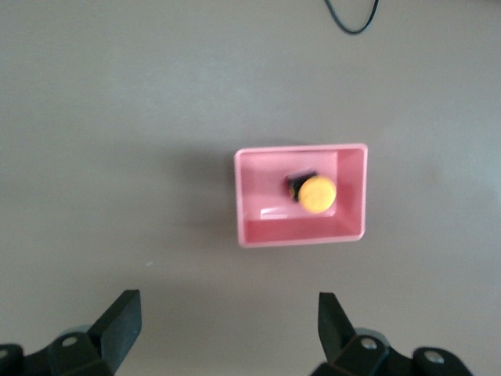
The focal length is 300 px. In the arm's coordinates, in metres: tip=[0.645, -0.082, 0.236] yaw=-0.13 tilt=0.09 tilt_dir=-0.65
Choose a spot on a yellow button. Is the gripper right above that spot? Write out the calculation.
Yellow button: pixel (318, 194)
Spot straight below the gripper: (227, 205)
Gap right in the picture ~ 0.095 m
Gap up in the picture ~ 0.027 m
Picture right, in the arm's axes = (cos(yaw), sin(yaw)) = (cos(-0.13), sin(-0.13)) = (0.992, -0.130)
Picture up, in the arm's axes = (-sin(yaw), cos(yaw)) = (0.130, 0.992)
Move = gap right * picture right + gap up * picture up = 0.095 * (0.992, -0.130) + 0.027 * (0.130, 0.992) = (0.098, 0.014) m
New position = tip + move = (0.645, -0.082) + (0.098, 0.014) = (0.743, -0.068) m
Distance to move = sqrt(0.098**2 + 0.014**2) = 0.099 m
Lined up (within 0.02 m)? 0.099 >= 0.02, so no
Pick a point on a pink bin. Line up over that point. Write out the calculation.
Pink bin: pixel (301, 234)
Spot straight below the gripper: (227, 205)
Gap right in the picture ~ 0.088 m
Gap up in the picture ~ -0.029 m
Picture right, in the arm's axes = (cos(yaw), sin(yaw)) = (cos(-0.13), sin(-0.13)) = (0.992, -0.130)
Picture up, in the arm's axes = (-sin(yaw), cos(yaw)) = (0.130, 0.992)
Move = gap right * picture right + gap up * picture up = 0.088 * (0.992, -0.130) + (-0.029) * (0.130, 0.992) = (0.084, -0.040) m
New position = tip + move = (0.645, -0.082) + (0.084, -0.040) = (0.729, -0.122) m
Distance to move = sqrt(0.084**2 + (-0.040)**2) = 0.093 m
Lined up already (within 0.02 m)? 0.093 >= 0.02, so no
